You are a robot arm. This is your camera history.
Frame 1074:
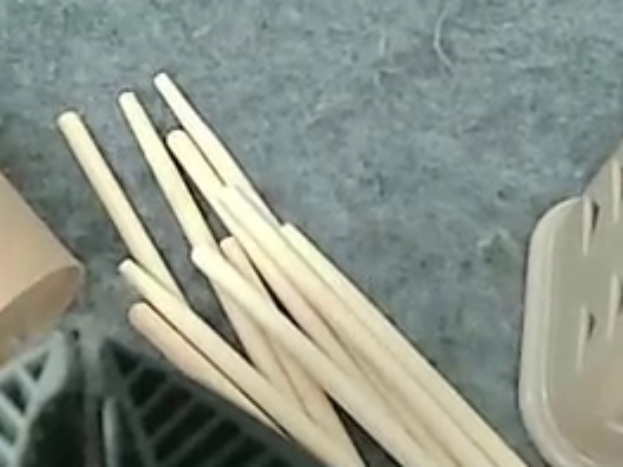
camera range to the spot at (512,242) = 26.5 centimetres
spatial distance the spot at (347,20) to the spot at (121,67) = 6.0 centimetres
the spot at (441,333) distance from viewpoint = 25.5 centimetres
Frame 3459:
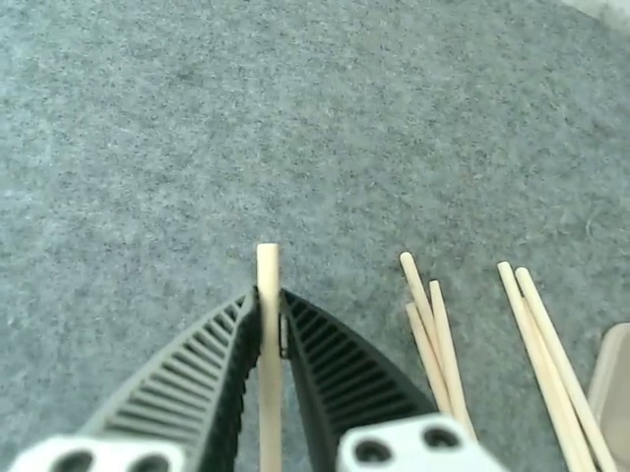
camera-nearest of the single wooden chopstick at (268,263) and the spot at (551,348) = the single wooden chopstick at (268,263)
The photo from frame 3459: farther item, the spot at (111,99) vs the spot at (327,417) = the spot at (111,99)
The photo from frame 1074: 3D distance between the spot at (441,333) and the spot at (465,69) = 7.1 centimetres
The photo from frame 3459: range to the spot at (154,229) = 18.9 centimetres
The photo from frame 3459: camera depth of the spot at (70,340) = 16.9 centimetres
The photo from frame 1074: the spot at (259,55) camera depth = 27.2 centimetres
